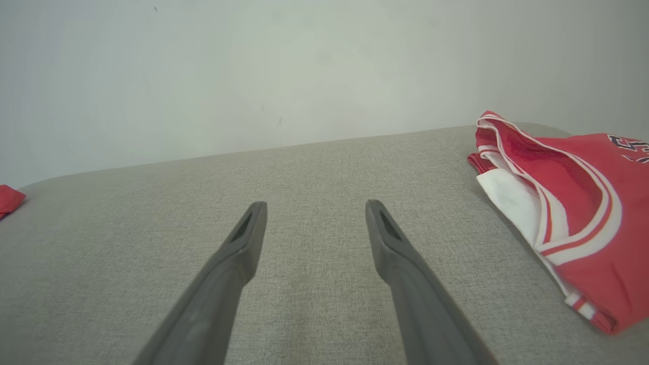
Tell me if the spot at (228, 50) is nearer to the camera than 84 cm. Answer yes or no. Yes
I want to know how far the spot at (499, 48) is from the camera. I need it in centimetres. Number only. 46.4
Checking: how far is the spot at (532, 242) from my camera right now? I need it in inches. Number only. 6.9
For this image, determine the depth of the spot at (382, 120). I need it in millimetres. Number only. 547
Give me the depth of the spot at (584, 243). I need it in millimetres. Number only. 160
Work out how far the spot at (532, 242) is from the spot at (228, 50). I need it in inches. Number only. 22.2
